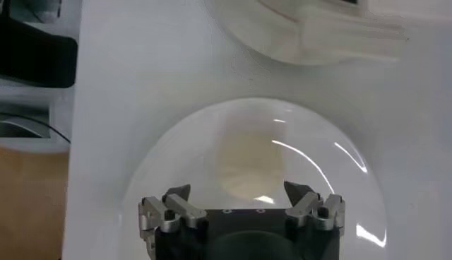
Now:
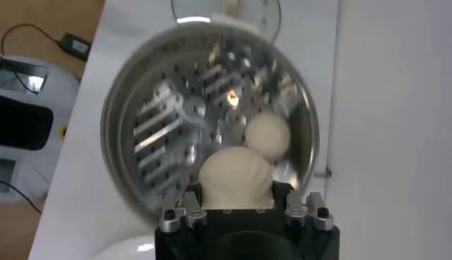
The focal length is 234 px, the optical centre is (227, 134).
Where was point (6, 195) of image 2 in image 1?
[49, 142]
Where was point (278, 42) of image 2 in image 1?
out of view
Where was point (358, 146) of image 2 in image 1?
out of view
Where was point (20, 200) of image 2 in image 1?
[62, 145]
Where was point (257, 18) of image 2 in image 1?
out of view
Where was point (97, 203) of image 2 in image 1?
[152, 71]
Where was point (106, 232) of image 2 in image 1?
[175, 113]
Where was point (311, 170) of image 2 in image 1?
out of view
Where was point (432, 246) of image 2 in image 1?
out of view
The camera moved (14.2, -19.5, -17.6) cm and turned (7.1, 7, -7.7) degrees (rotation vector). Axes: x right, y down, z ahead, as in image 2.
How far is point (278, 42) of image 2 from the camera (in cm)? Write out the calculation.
Same point in image 1: out of view, so can't triangulate
Depth by eye ~ 60.8 cm
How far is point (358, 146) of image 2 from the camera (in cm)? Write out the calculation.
Same point in image 1: out of view, so can't triangulate
Depth by eye ~ 51.1 cm
